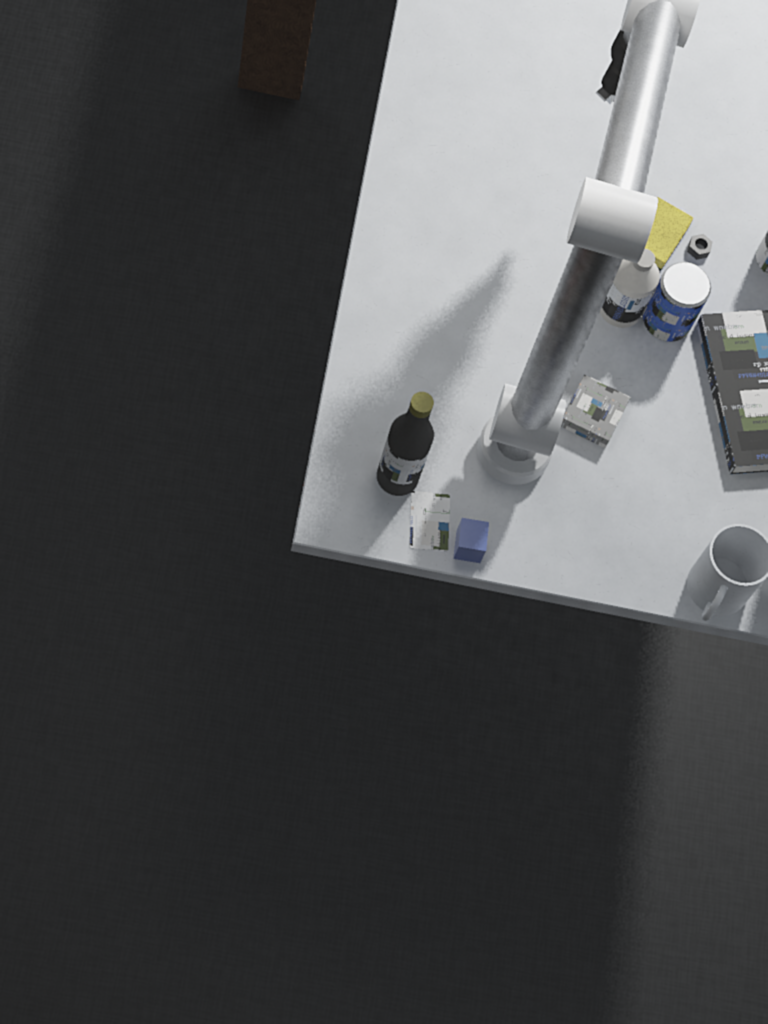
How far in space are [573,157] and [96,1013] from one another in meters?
1.604

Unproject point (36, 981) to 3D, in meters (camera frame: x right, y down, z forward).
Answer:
(-0.581, 0.785, 3.391)

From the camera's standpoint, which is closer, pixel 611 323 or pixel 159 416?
pixel 611 323

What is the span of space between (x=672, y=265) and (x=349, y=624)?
1.109 meters

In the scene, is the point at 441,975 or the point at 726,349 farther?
the point at 441,975

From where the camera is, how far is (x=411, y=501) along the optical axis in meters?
2.804

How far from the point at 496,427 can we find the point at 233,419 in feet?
3.970

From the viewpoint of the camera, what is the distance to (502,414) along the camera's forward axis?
8.936ft

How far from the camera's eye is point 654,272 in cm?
287.1

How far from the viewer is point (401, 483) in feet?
9.079

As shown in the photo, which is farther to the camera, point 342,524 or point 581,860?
point 581,860

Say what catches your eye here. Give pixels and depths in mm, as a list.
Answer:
- nut [701,241]: 3031 mm
- bottle [407,447]: 2673 mm

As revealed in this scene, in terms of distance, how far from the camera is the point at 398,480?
2.760m

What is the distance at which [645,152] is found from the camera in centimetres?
241.1

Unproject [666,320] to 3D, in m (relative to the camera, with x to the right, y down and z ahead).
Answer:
(0.405, -0.275, 2.910)

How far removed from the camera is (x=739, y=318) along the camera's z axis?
2964 mm

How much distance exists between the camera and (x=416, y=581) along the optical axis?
12.379 ft

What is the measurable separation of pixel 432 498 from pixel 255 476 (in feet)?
3.453
